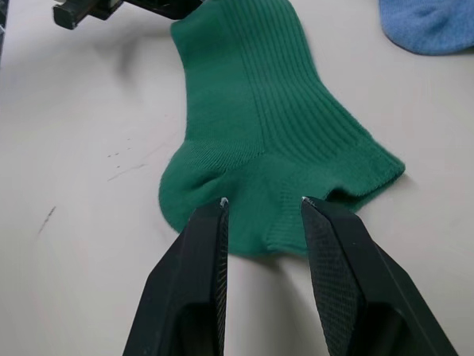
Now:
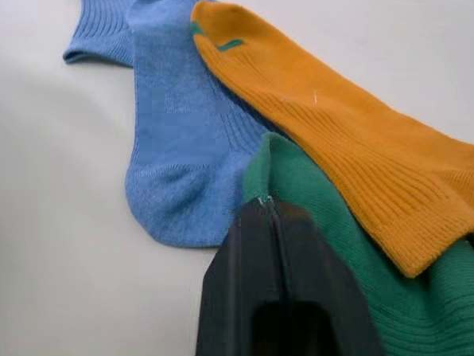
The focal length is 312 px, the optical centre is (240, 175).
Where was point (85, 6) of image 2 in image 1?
out of view
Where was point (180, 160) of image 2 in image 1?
[426, 3]
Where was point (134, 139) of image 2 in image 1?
[378, 2]
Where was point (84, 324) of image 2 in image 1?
[382, 91]
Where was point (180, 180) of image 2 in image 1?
[431, 12]
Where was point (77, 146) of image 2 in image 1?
[337, 11]
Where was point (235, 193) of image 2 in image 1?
out of view
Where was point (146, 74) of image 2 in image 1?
out of view
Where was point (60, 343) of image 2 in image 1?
[370, 99]
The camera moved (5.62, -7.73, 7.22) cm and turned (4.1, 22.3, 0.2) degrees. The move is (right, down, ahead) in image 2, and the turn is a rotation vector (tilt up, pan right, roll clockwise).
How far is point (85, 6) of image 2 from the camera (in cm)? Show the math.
Same point in image 1: out of view, so can't triangulate
Depth by eye: about 21.4 cm
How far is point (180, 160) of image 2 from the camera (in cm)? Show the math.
Same point in image 1: (426, 3)
Lens distortion: too large to triangulate
Depth by eye: about 13.4 cm
